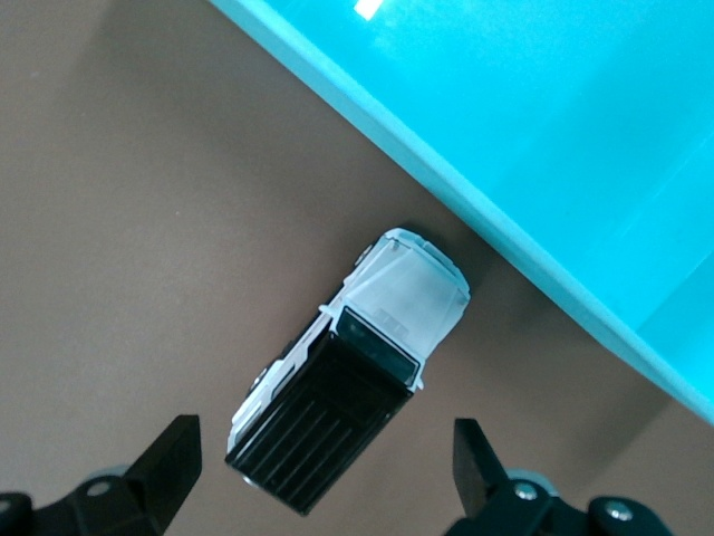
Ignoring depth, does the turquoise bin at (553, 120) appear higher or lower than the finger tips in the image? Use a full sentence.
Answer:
In the image, the turquoise bin at (553, 120) appears higher than the finger tips.
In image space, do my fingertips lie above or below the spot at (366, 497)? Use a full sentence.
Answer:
In the image, the fingertips are above the spot at (366, 497).
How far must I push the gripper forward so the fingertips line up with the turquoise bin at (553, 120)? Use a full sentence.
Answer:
In the gripper's forward direction, the gap from the tips to the turquoise bin at (553, 120) measures 0.053m.
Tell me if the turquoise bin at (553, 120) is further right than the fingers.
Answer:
Yes
